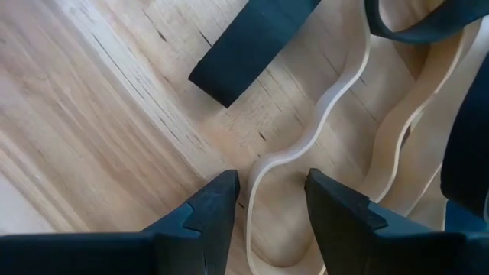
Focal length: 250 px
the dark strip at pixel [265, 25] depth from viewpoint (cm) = 8.5
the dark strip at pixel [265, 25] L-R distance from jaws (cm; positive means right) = -0.5
